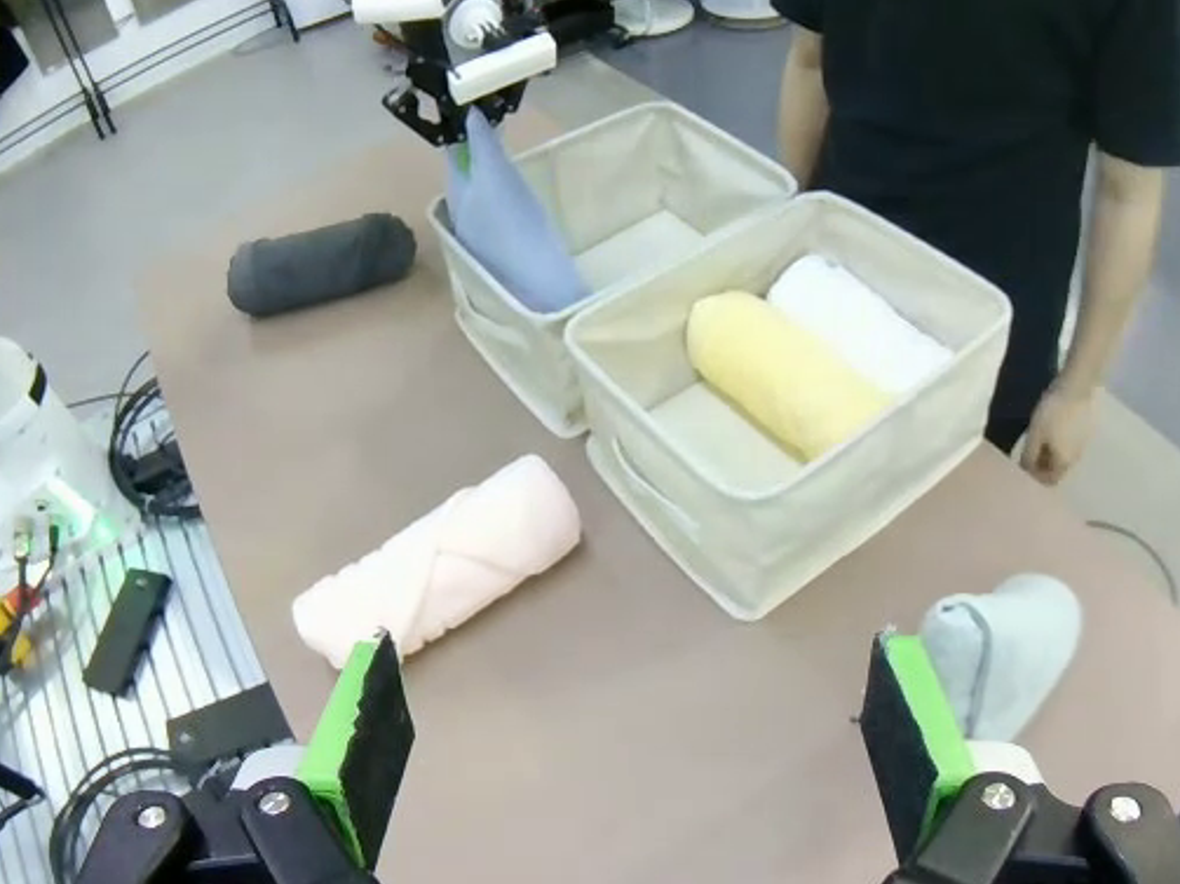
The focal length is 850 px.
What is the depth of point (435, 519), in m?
0.609
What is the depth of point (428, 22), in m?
0.525
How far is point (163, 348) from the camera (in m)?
0.891
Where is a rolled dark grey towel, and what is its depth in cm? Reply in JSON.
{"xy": [320, 263], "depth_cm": 85.4}
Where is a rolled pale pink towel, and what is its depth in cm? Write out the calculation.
Position in the image: (439, 554)
Edge pixels: (312, 651), (566, 491)
Size in pixels = sqrt((566 - 312)^2 + (651 - 491)^2) = 300 px
Physical size ≈ 21.8 cm
Depth = focal length * physical size / size in pixels = 850 * 21.8 / 300 = 61.8 cm
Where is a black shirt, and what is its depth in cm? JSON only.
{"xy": [967, 52], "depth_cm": 61.8}
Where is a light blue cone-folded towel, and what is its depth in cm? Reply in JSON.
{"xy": [512, 216], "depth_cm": 71.0}
